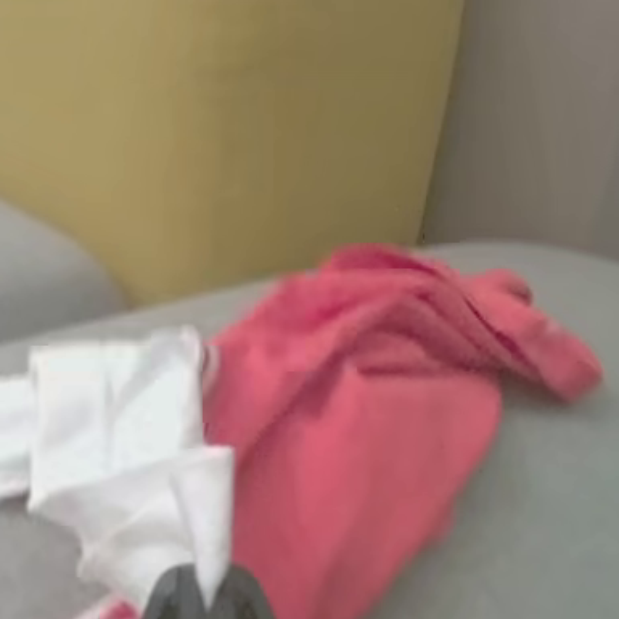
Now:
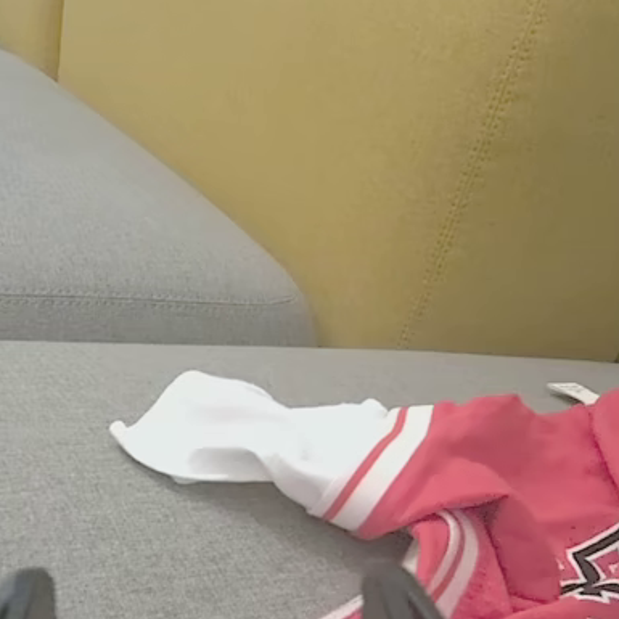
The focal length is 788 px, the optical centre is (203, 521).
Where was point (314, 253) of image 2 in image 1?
[99, 218]
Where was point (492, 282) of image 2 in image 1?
[276, 202]
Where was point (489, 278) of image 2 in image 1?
[272, 200]
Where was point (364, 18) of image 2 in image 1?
out of view
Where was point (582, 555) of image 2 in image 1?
moved
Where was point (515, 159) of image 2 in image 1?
[260, 77]
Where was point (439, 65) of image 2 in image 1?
out of view
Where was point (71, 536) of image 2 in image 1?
out of view
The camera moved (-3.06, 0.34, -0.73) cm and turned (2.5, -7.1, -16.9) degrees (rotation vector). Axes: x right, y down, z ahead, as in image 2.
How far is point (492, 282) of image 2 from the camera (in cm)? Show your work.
Match in image 1: (276, 202)
Lens distortion: small
Corrected for the turn = (276, 202) rotated by (-2.5, 7.1, 16.9) degrees = (459, 283)
Shift in x = 459 - 492 = -33 px
Pixels from centre = 459 - 203 = 256 px
Depth = (focal length * move right - pixels from centre * move ahead) / shift = (788 * (-3.06) - 256 * (-0.73)) / (-33) = (-2411.28 - (-186.88)) / (-33) = -2224.4 / (-33) = 67.4 cm
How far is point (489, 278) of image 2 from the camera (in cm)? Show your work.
Match in image 1: (272, 200)
Lens distortion: small
Corrected for the turn = (272, 200) rotated by (-2.5, 7.1, 16.9) degrees = (456, 280)
Shift in x = 456 - 489 = -33 px
Pixels from centre = 456 - 203 = 253 px
Depth = (focal length * move right - pixels from centre * move ahead) / shift = (788 * (-3.06) - 253 * (-0.73)) / (-33) = (-2411.28 - (-184.69)) / (-33) = -2226.59 / (-33) = 67.5 cm
